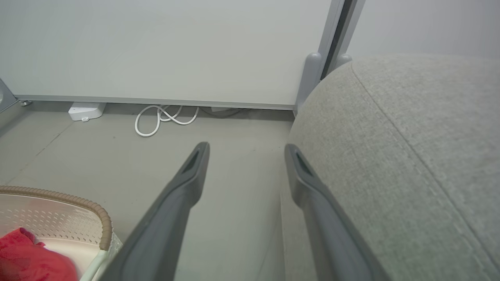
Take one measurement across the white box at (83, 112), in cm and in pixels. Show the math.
Actual span ≈ 10.5 cm
Endpoints: (68, 112), (102, 112)
Apparent span = 102 - 68 = 34 px
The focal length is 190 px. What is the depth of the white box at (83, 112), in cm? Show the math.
Depth = focal length * actual span / apparent span = 190 * 10.5 / 34 = 58.7 cm
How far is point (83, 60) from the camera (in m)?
0.51
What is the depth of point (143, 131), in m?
0.60
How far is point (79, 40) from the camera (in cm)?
47.1
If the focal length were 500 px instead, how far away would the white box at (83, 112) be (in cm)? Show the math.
Depth = focal length * actual span / apparent span = 500 * 10.5 / 34 = 154.4 cm
